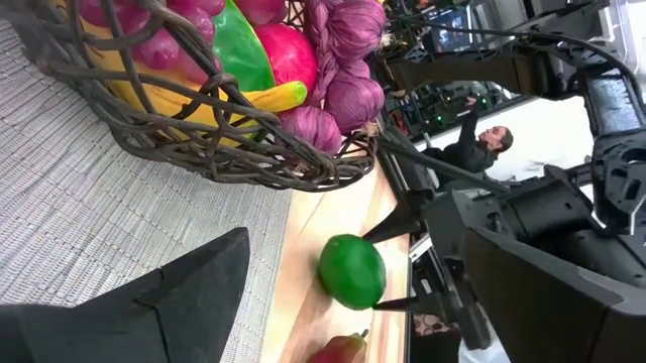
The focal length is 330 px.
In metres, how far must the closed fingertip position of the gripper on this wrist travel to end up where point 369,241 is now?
0.257

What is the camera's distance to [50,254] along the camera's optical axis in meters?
0.142

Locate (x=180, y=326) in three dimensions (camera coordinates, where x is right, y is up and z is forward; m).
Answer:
(-0.030, -0.029, 0.066)

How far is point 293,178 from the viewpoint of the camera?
16.6 cm

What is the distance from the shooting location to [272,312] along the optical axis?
0.852 feet

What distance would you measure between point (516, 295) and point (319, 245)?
29.4 cm

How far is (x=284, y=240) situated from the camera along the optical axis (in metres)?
0.307

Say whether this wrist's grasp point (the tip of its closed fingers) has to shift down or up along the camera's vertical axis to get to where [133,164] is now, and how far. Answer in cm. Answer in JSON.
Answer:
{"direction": "up", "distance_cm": 3.1}

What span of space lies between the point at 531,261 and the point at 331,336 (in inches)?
11.25

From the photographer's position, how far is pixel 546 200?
0.282 m

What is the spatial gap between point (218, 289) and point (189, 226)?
14.7 cm

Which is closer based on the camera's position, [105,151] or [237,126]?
[237,126]

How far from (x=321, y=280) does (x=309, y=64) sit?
0.712 feet

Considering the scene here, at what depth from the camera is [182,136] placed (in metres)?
0.143

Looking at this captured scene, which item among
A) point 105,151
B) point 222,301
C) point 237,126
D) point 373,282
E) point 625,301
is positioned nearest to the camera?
point 625,301

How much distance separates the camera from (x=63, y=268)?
14.4cm

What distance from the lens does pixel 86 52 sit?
0.121 m

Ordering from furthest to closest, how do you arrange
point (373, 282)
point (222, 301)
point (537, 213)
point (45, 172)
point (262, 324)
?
point (373, 282), point (537, 213), point (262, 324), point (45, 172), point (222, 301)

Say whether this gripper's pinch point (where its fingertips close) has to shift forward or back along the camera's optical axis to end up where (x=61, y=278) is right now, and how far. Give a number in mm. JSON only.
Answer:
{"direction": "forward", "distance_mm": 33}

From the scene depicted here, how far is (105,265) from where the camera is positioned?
0.161 meters

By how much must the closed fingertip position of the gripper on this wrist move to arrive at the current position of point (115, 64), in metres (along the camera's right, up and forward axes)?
(-0.094, 0.067, 0.019)

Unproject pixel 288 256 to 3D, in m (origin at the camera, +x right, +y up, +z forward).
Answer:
(-0.035, -0.067, 0.305)

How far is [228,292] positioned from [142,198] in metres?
0.132

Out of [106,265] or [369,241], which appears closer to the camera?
[106,265]

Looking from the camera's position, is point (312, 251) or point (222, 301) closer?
point (222, 301)

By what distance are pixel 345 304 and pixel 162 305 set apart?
290mm

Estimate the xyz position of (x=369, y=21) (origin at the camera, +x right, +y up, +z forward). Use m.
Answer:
(0.032, 0.118, 0.234)
